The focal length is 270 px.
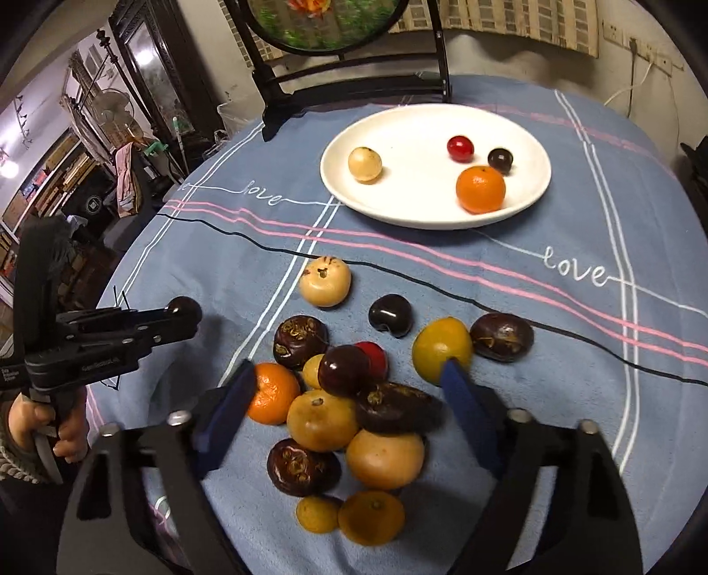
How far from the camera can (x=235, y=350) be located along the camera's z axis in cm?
22.0

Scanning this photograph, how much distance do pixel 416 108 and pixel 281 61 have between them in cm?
110.4

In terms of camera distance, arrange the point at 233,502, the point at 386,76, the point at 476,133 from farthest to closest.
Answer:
the point at 386,76
the point at 476,133
the point at 233,502

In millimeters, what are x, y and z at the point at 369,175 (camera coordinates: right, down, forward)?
(20, -119, 268)

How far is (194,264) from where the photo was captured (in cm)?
29.7

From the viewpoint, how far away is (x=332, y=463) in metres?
0.148

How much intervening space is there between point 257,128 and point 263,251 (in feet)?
1.278

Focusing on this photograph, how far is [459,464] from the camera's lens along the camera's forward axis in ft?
0.434

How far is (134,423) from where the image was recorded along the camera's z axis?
0.201 meters

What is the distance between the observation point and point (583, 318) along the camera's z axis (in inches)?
5.87

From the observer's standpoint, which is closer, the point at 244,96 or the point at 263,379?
the point at 263,379

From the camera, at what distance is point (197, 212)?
1.186 feet

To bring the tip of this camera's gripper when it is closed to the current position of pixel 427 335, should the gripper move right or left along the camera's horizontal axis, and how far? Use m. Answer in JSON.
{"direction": "right", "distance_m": 0.045}

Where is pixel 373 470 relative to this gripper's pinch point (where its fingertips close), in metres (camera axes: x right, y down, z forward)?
(0.011, 0.063, -0.005)

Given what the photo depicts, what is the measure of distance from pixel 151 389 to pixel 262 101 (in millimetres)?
1192

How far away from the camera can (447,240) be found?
0.225m

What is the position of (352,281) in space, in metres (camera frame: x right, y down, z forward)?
(0.002, -0.007, 0.229)

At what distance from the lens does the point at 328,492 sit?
14.3 centimetres

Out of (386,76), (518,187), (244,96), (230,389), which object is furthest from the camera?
(244,96)

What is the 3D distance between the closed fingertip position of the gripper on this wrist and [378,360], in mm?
41

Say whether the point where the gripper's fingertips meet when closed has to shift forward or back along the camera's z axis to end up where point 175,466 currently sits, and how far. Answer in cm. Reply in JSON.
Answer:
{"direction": "back", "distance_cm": 8.0}

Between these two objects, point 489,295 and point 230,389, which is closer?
point 230,389

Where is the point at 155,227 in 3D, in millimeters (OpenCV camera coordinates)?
(-351, -111, 388)

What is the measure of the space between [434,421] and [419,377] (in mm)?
32

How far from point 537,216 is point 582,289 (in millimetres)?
85

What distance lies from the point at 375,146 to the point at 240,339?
0.927ft
